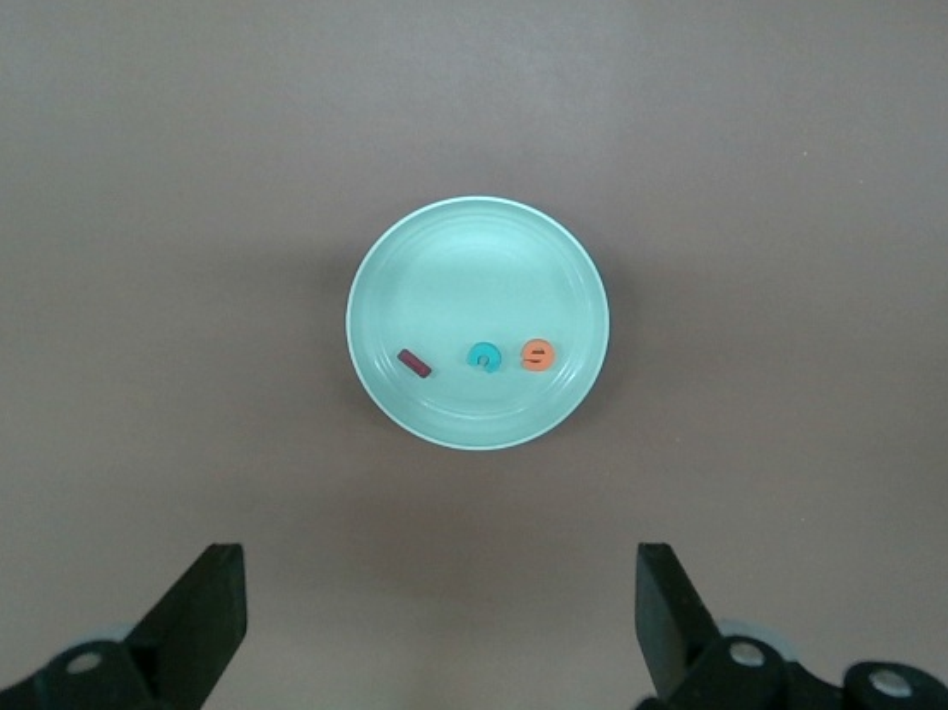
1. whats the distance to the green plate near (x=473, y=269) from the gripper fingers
35.8 centimeters in a straight line.
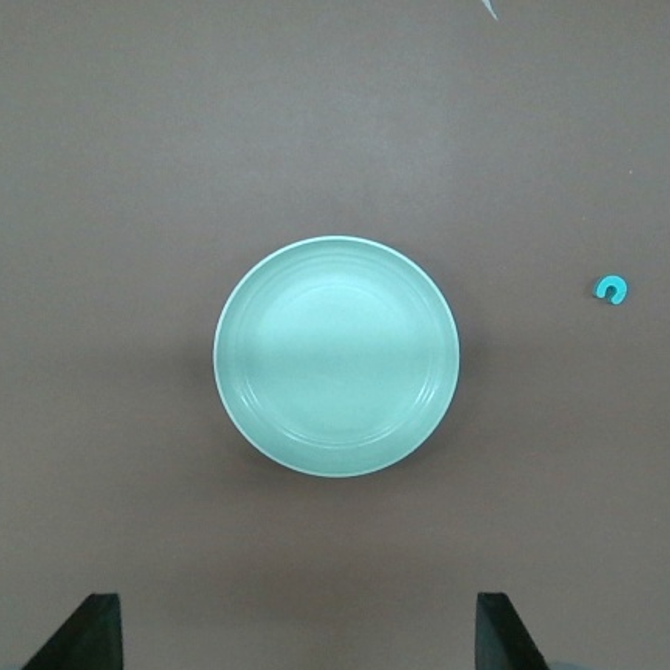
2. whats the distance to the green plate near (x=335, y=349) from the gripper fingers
34.9 centimeters in a straight line.
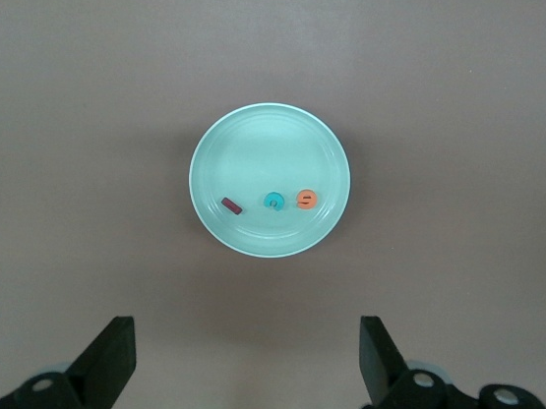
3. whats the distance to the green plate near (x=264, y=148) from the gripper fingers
32.9 centimeters in a straight line.
